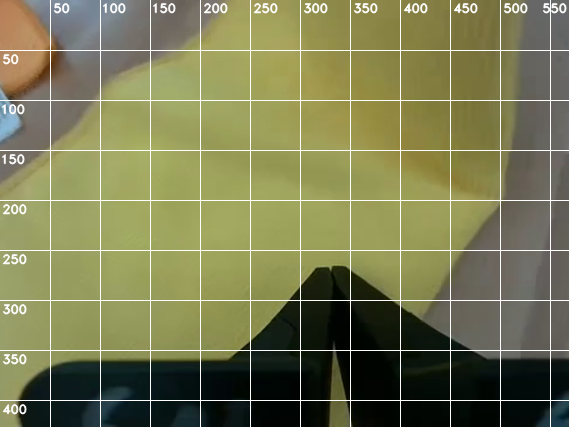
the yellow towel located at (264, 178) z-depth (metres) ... 0.135
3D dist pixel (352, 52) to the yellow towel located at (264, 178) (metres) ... 0.053
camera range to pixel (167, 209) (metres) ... 0.135
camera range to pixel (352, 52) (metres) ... 0.133
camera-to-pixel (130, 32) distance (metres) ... 0.190
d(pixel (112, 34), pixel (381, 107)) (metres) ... 0.142
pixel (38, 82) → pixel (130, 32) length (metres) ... 0.049
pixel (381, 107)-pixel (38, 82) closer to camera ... pixel (381, 107)
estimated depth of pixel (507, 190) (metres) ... 0.136
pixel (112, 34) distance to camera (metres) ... 0.191
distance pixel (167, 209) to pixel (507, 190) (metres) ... 0.121
